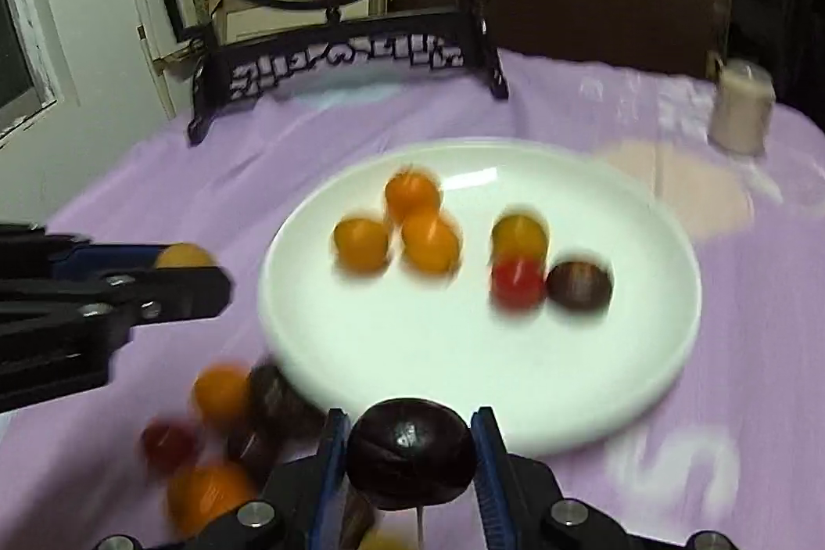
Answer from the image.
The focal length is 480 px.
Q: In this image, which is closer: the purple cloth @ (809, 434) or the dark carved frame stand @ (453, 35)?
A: purple cloth
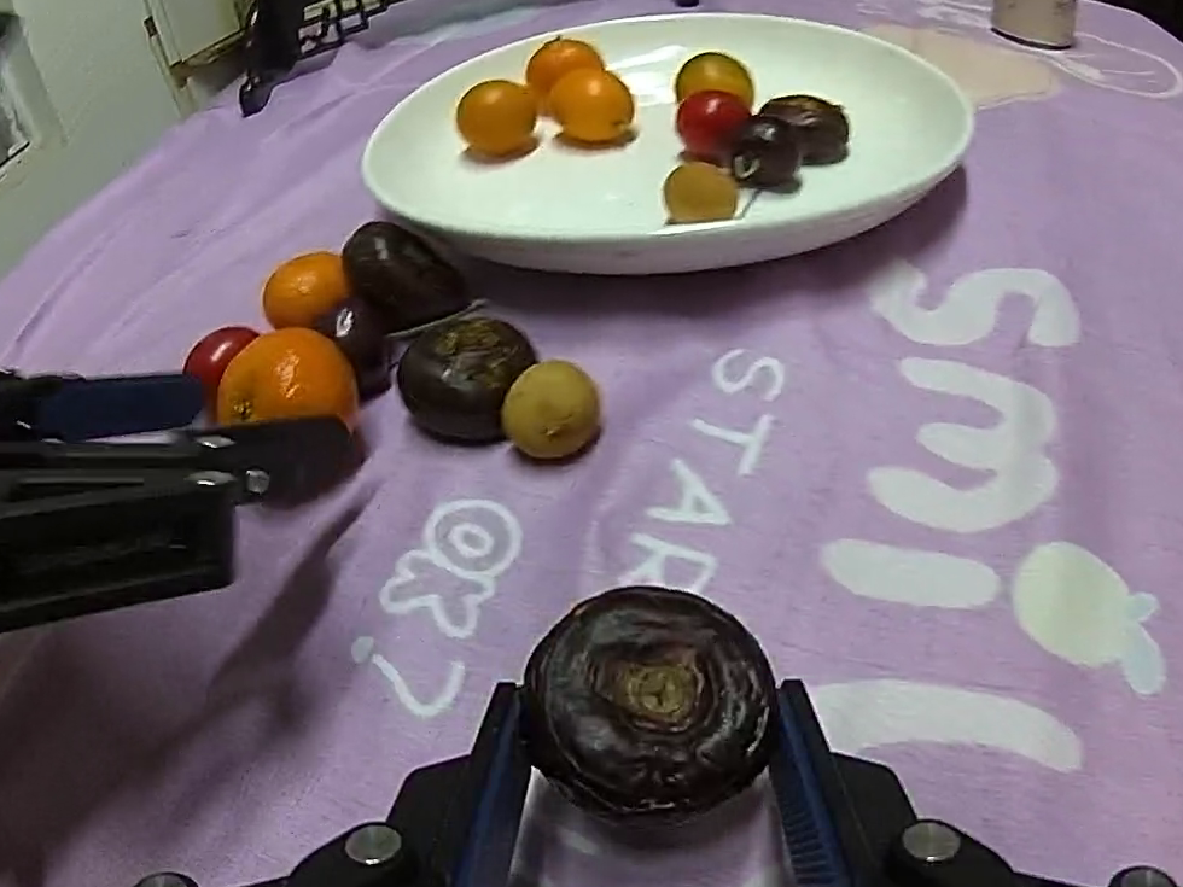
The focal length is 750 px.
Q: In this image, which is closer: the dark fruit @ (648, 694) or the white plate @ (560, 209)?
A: dark fruit
